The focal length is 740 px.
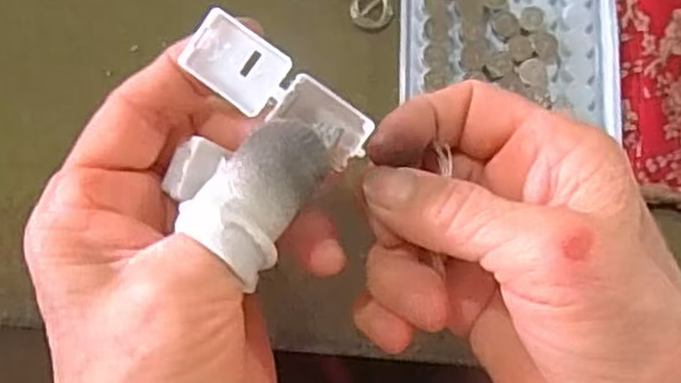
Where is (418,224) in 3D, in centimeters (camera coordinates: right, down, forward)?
(2.2, 0.9, 21.1)

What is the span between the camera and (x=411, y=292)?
0.729 feet

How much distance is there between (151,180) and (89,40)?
118mm

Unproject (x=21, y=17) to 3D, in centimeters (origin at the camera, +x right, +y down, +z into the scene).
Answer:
(-13.3, -7.2, 29.6)

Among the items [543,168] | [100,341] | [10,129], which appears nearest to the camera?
[100,341]

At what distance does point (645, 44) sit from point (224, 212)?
218mm

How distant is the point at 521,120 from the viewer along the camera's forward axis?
225mm

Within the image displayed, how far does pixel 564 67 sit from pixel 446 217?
14.3 cm

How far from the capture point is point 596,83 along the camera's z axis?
31.9 centimetres

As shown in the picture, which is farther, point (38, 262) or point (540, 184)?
point (540, 184)

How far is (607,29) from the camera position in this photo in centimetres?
32.1

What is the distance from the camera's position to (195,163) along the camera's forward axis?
0.688 ft

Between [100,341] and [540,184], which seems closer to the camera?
[100,341]

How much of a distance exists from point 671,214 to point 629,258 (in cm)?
14.4

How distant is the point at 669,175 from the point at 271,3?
179mm

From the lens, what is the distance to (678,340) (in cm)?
19.0

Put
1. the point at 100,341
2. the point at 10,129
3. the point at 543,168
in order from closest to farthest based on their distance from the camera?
the point at 100,341 → the point at 543,168 → the point at 10,129

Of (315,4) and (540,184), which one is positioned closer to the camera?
(540,184)

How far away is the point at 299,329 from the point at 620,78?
0.170 m

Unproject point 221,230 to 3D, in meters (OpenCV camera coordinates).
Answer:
(-0.030, 0.010, 0.185)

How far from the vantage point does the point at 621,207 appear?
202 mm

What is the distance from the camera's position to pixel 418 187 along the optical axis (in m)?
0.219

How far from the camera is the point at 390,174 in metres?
0.223
